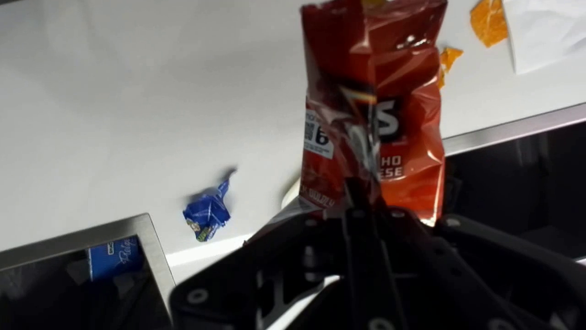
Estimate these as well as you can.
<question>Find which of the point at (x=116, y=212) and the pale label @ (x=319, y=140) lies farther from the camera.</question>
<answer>the point at (x=116, y=212)</answer>
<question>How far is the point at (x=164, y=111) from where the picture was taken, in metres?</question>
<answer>approximately 0.301 metres</answer>
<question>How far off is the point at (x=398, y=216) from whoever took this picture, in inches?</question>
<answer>approximately 5.0 inches</answer>
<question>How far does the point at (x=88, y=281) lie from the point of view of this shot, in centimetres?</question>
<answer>approximately 37.8 centimetres</answer>
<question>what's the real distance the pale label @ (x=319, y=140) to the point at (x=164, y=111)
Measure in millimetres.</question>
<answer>approximately 190 millimetres</answer>
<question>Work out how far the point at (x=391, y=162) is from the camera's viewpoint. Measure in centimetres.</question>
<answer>approximately 15.5 centimetres</answer>
